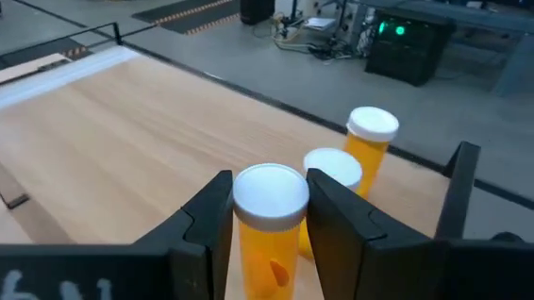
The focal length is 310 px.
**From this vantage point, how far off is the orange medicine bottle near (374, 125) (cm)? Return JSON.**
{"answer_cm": 17.2}

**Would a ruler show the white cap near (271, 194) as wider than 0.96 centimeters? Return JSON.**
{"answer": true}

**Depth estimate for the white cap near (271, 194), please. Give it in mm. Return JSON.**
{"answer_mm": 94}

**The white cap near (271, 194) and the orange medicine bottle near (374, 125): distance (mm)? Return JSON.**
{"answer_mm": 105}

